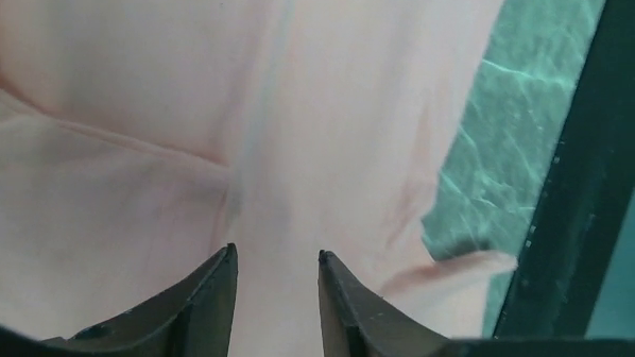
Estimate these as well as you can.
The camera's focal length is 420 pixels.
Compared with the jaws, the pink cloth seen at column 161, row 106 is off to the left.
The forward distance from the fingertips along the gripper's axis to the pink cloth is 5.8 centimetres.
